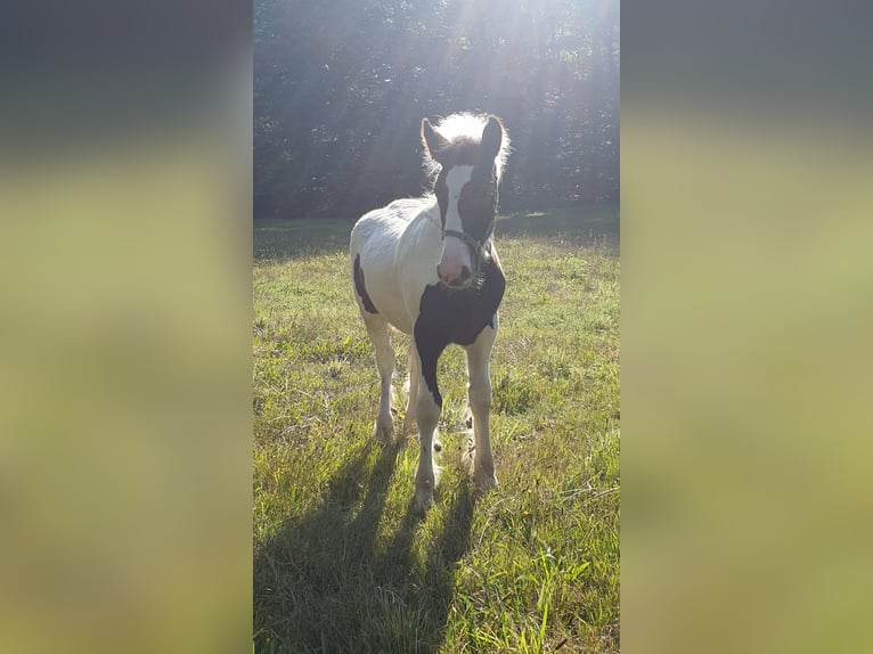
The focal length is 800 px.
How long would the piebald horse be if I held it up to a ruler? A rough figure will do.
125 cm
